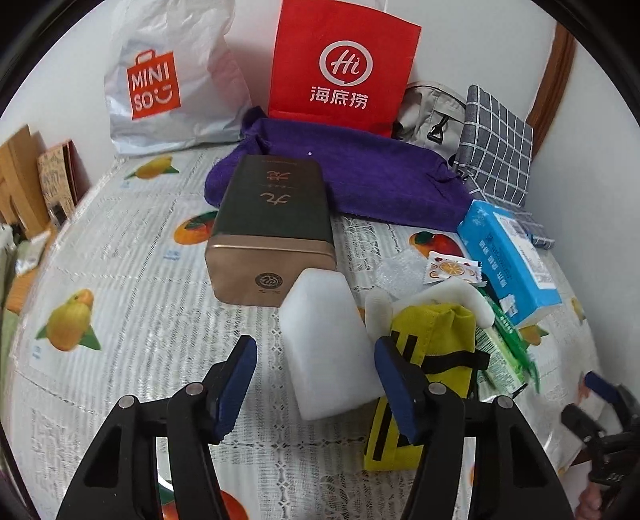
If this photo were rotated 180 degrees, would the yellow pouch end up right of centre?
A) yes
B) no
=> B)
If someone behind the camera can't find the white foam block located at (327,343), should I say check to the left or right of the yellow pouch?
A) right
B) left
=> B)
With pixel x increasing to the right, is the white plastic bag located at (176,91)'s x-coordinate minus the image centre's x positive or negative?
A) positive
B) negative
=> B)
